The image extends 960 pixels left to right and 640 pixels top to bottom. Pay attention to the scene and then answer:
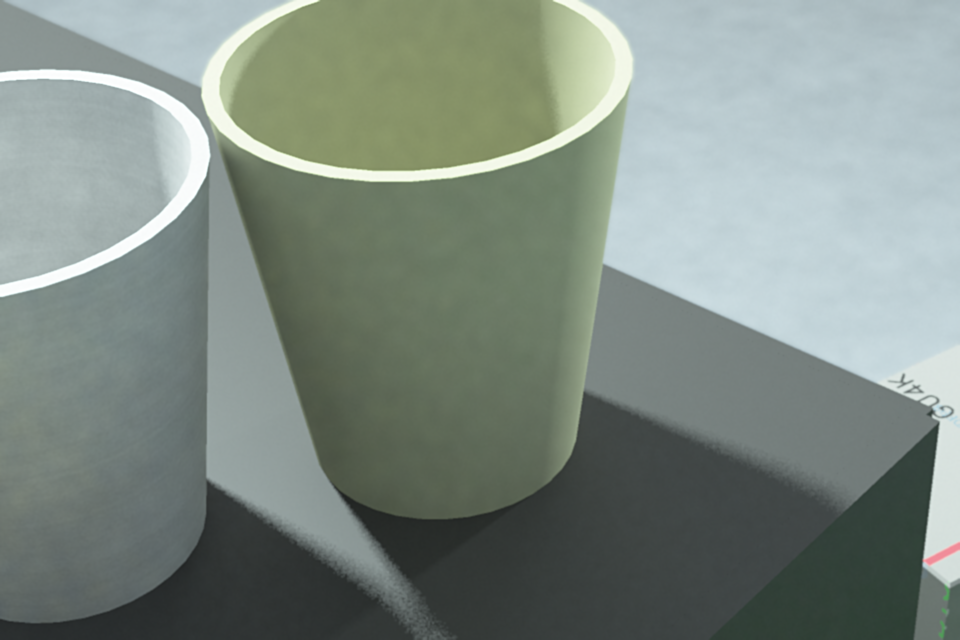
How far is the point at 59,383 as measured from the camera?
1.019 ft

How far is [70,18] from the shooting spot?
2676mm

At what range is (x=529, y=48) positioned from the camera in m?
0.369

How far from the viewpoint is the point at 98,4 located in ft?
8.886

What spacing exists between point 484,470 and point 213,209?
13.8 cm

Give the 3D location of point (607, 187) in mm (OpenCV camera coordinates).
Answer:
(23, -24, 339)

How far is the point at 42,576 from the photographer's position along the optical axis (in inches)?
13.42

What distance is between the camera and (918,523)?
15.62 inches

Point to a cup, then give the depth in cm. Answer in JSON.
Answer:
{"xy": [436, 264], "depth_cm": 32.2}

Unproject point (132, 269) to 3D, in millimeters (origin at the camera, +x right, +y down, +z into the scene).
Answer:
(-57, -8, 306)

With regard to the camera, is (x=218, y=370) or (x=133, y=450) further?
(x=218, y=370)

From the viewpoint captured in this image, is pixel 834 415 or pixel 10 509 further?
pixel 834 415

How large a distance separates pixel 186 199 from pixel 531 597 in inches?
3.91

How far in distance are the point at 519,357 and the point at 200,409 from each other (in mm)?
60

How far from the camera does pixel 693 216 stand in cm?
217.2

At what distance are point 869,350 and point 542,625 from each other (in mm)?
1651

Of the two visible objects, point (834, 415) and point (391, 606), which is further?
point (834, 415)

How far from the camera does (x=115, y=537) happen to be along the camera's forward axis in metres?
0.341
